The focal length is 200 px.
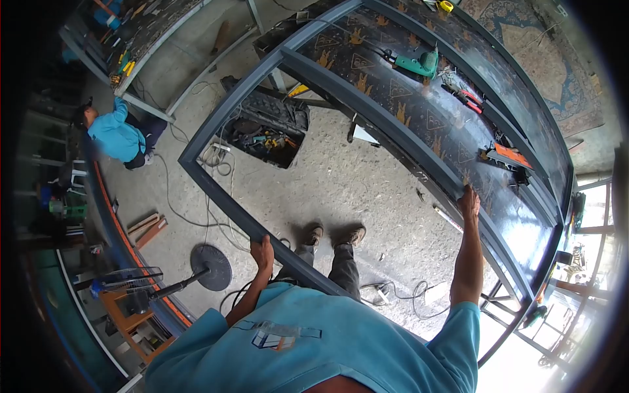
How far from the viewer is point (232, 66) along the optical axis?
4.573 feet

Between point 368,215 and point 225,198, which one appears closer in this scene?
point 225,198

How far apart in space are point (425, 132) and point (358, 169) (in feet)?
2.497

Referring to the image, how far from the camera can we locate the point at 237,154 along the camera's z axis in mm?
1350

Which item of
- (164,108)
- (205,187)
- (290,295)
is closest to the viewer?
(290,295)

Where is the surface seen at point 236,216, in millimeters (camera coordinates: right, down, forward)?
(-252, 68, 558)

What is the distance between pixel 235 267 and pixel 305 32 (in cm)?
148.2

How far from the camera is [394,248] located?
133.2cm

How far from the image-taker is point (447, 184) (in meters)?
0.571

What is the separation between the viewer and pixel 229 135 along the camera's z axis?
4.157 ft

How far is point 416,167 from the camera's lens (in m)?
0.605

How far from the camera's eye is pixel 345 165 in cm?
134.5

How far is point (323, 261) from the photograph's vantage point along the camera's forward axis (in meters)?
1.319

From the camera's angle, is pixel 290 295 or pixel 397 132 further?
pixel 397 132

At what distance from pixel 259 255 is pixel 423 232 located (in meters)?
1.235

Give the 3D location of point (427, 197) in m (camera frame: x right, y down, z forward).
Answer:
(0.771, 0.029, 1.312)

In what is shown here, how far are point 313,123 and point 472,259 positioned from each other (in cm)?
126.9

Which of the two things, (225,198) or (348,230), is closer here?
(225,198)

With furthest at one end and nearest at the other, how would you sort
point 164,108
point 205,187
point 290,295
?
point 164,108, point 205,187, point 290,295

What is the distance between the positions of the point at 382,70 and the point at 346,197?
883 mm

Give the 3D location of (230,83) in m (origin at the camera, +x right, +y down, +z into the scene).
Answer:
(-0.514, -0.623, 0.927)

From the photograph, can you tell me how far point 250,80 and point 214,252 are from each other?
4.044 feet

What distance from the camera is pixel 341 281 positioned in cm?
69.6
